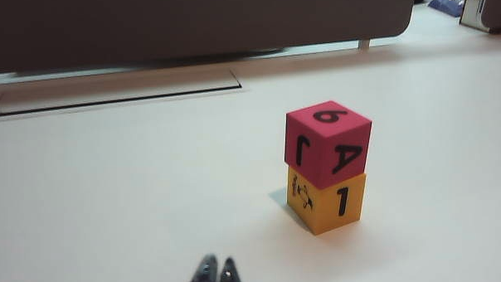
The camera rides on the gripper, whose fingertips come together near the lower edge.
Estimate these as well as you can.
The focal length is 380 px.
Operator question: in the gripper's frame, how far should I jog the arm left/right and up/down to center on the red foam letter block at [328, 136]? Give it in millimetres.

Move 62 mm right and 70 mm down.

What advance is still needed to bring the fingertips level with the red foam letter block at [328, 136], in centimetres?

Looks like 18.2 cm.

